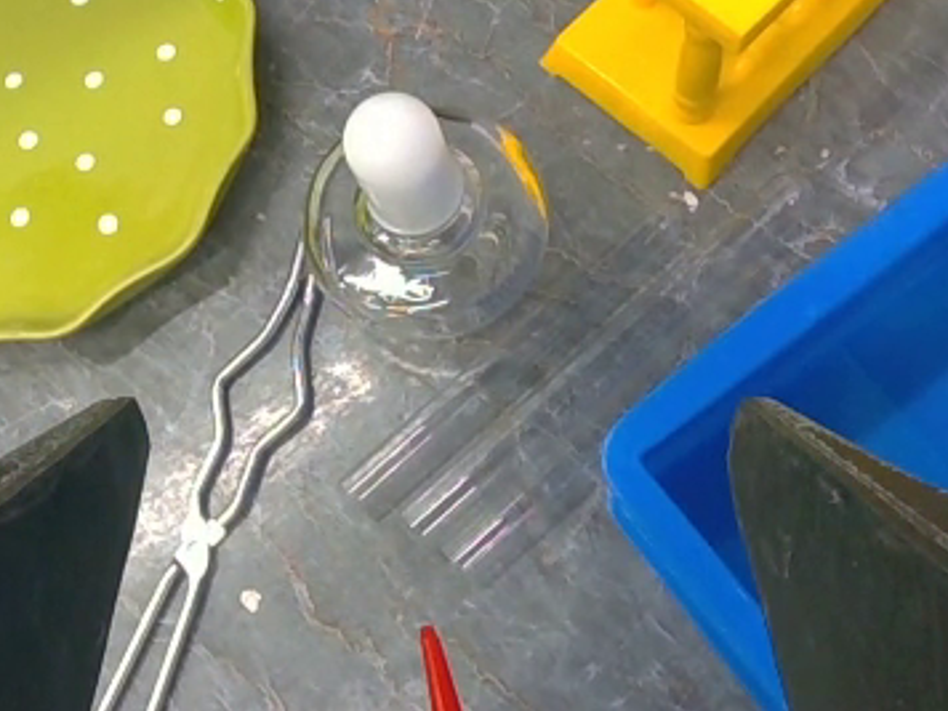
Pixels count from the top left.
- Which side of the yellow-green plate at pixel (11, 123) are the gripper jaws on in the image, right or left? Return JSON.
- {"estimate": "right"}
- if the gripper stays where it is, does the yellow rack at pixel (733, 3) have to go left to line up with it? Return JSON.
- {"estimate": true}
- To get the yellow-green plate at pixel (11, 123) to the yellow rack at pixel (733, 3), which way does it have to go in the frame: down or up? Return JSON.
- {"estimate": "up"}
